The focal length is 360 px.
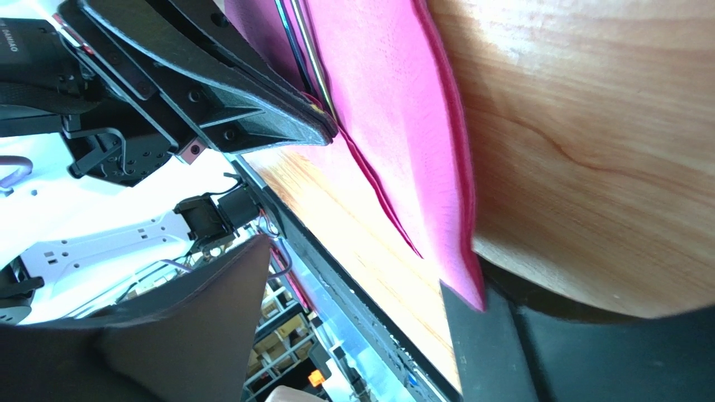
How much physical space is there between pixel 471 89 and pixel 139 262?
536 millimetres

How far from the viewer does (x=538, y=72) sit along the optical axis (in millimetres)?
83

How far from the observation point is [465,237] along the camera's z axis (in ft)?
0.391

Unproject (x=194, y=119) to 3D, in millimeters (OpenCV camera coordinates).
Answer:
(-89, -45, 202)

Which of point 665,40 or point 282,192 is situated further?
point 282,192

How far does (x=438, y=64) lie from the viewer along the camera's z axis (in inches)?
4.03

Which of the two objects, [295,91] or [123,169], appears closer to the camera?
[295,91]

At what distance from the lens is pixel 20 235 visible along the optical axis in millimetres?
309

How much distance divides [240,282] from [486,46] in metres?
0.095

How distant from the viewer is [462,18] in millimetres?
92

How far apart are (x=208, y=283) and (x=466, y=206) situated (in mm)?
80

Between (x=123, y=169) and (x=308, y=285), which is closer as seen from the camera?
(x=123, y=169)

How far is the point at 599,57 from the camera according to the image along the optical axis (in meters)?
0.071

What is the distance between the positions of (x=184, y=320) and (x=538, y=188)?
0.096 m

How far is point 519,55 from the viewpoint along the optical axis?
0.278ft

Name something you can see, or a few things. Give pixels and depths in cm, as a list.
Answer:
- bench [587, 151]: 8.3 cm

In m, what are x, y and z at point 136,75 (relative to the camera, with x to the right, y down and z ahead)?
(-0.112, -0.064, 0.184)

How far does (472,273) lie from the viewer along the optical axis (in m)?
0.100
